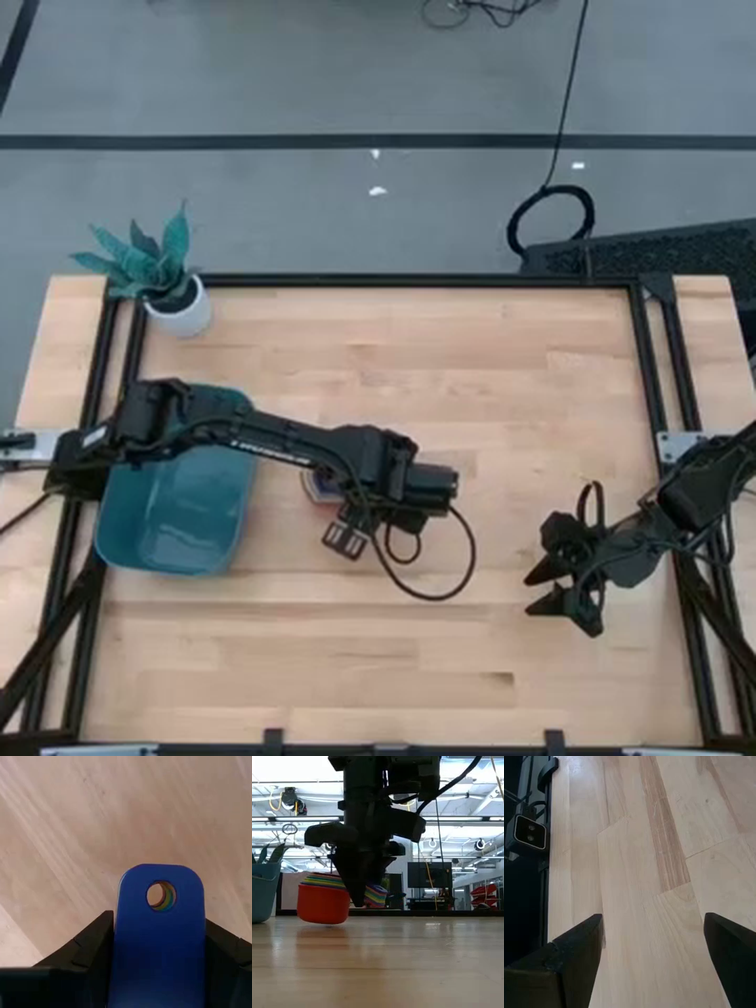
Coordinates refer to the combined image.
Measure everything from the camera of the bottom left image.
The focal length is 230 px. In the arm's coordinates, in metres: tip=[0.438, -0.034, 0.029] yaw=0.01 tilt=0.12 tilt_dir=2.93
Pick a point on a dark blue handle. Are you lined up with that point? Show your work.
Dark blue handle: pixel (135, 930)
Spot straight below the gripper: (150, 923)
Gap right in the image ~ -0.005 m
Gap up in the image ~ 0.011 m, ignoring height (the point only appears below the landing spot because of the viewpoint)
Image right, in the arm's axes = (cos(yaw), sin(yaw)) = (cos(0.01), sin(0.01)) = (1.000, 0.010)
Image up, in the arm's axes = (-sin(yaw), cos(yaw)) = (-0.010, 1.000)
Move = gap right * image right + gap up * image up = -0.005 * (1.000, 0.010) + 0.011 * (-0.010, 1.000) = (-0.005, 0.011) m
Target = tip + move = (0.438, -0.034) + (-0.005, 0.011) = (0.433, -0.023) m
Length of the move = sqrt((-0.005)**2 + 0.011**2) = 0.012 m
Lined up (within 0.02 m)? 0.012 < 0.02, so yes
